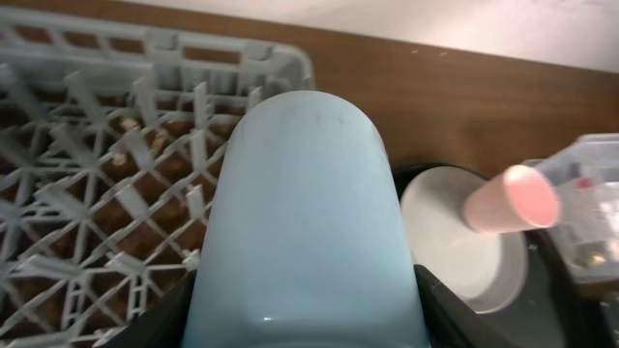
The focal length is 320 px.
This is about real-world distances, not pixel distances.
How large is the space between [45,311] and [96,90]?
0.235 metres

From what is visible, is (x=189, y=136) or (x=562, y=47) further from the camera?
(x=562, y=47)

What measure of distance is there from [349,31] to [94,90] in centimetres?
38.4

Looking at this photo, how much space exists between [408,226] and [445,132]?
0.609 feet

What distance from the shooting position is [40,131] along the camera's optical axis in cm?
32.4

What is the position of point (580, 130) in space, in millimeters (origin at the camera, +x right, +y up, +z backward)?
(518, 85, -594)

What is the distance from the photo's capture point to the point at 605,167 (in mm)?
532

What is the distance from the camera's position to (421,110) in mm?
503

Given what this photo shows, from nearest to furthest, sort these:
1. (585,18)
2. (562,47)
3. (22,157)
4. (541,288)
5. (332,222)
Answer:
1. (332,222)
2. (22,157)
3. (541,288)
4. (585,18)
5. (562,47)

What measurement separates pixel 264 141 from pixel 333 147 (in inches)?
0.80

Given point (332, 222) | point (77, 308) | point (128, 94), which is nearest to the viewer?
point (332, 222)

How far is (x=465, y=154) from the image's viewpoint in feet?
1.610

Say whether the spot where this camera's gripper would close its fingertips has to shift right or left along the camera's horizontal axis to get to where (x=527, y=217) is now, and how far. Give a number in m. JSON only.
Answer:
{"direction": "right", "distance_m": 0.246}

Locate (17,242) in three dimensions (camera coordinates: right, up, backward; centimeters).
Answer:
(-26.4, -6.1, -28.1)

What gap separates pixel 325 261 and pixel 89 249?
1.040ft

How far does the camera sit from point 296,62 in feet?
1.133

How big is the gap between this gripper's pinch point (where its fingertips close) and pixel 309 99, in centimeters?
5.9

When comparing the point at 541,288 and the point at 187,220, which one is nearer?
the point at 187,220

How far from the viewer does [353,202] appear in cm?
8.1

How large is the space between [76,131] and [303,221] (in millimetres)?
366

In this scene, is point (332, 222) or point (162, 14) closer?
point (332, 222)

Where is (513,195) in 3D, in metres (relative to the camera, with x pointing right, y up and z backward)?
(0.232, -0.024, -0.356)

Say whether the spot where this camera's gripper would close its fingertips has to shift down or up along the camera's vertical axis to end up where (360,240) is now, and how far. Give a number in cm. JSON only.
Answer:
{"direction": "up", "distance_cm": 1.8}

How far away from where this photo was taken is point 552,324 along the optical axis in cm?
40.8

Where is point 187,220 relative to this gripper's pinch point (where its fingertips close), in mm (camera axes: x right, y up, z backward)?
(-130, -16, -240)

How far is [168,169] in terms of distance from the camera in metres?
0.350

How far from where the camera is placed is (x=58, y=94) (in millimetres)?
349
